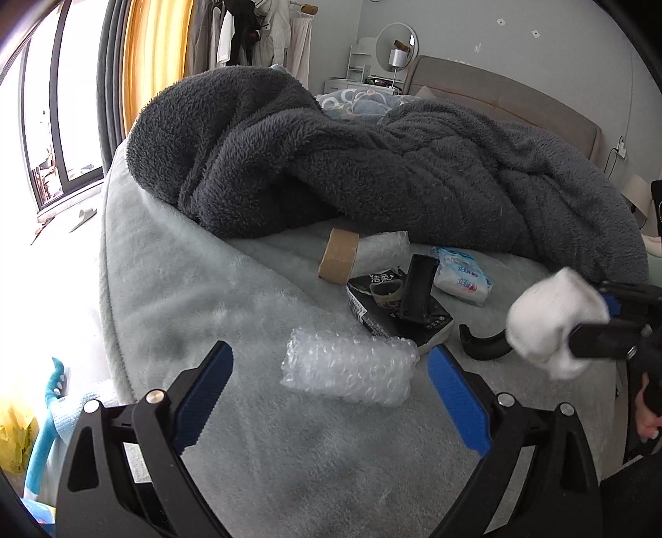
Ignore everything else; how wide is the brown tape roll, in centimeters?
2.2 centimetres
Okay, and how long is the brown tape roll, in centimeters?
4.1 centimetres
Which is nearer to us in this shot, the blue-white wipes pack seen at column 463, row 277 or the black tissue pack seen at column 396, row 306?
The black tissue pack
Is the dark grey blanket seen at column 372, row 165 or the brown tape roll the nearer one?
The brown tape roll
